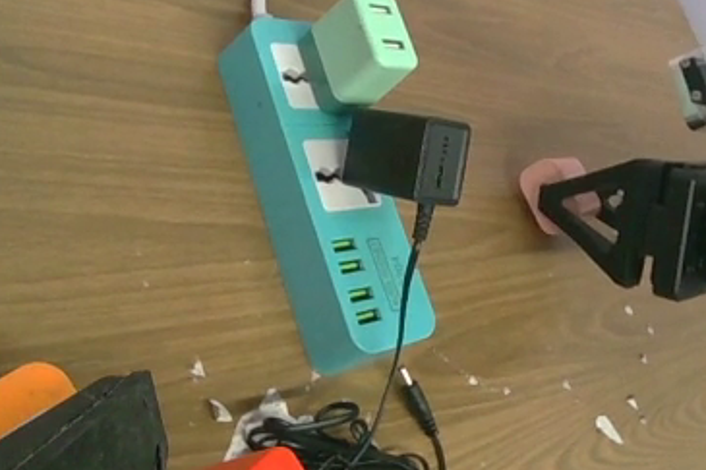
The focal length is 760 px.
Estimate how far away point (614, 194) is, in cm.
46.8
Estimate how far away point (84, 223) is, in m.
0.277
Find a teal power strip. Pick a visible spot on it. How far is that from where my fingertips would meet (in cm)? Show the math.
Where the fingertips would meet: pixel (453, 417), depth ≈ 9.5 cm
Teal power strip: pixel (337, 235), depth ≈ 31.6 cm
Ahead = object depth - fingertip depth = 31.6 - 9.5 = 22.1 cm
Right of the fingertips ≈ -4.7 cm
Down from the fingertips ≈ 0.3 cm
Distance = sqrt(ahead^2 + right^2 + down^2) = sqrt(22.1^2 + (-4.7)^2 + 0.3^2) = 22.6 cm
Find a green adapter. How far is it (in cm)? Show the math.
Pixel: (358, 51)
Opposite edges: (309, 67), (406, 30)
Span in pixels = sqrt((406 - 309)^2 + (67 - 30)^2) = 104 px
Actual span ≈ 4.8 cm
Depth = focal length * actual span / span in pixels = 760 * 4.8 / 104 = 35.1 cm
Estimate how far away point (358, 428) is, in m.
0.302
